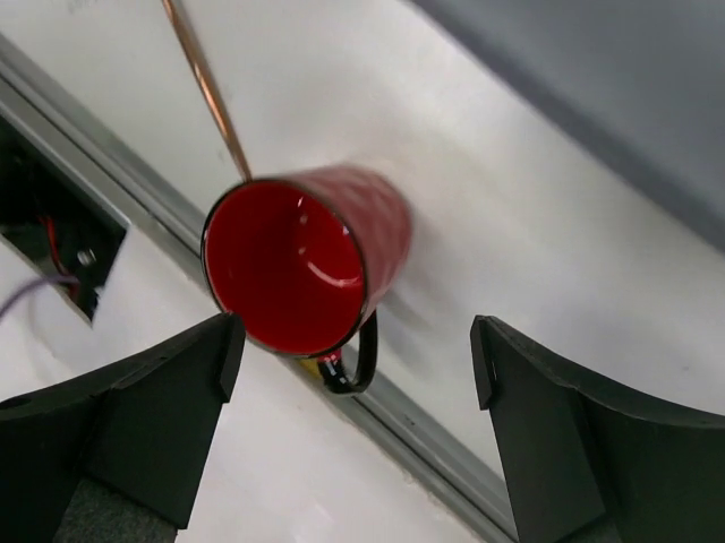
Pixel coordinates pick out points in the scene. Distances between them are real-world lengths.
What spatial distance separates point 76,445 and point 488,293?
22.4cm

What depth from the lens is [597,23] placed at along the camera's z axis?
0.196 m

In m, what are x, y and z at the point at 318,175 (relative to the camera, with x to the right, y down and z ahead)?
(-0.026, -0.045, 0.218)

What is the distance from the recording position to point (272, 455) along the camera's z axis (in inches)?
14.22

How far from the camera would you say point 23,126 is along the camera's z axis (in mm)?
339

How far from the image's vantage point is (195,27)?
0.273 meters

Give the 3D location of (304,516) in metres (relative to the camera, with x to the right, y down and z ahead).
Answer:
(-0.058, 0.210, 0.373)

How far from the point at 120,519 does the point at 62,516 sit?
16 mm

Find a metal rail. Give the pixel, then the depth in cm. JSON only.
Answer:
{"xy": [432, 453], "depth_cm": 31.5}

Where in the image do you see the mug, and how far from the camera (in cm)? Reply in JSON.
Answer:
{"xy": [306, 259], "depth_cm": 28.8}

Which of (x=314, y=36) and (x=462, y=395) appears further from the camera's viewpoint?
(x=462, y=395)

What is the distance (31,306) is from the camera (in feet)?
1.367

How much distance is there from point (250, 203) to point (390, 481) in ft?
0.750

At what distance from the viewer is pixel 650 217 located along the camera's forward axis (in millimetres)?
220

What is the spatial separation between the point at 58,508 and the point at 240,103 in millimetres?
256

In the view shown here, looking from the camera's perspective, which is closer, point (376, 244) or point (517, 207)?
point (376, 244)

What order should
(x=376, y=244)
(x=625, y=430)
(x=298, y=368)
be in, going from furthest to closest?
(x=298, y=368), (x=376, y=244), (x=625, y=430)

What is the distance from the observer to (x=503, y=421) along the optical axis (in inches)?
4.79

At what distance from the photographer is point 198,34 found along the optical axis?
0.274 metres
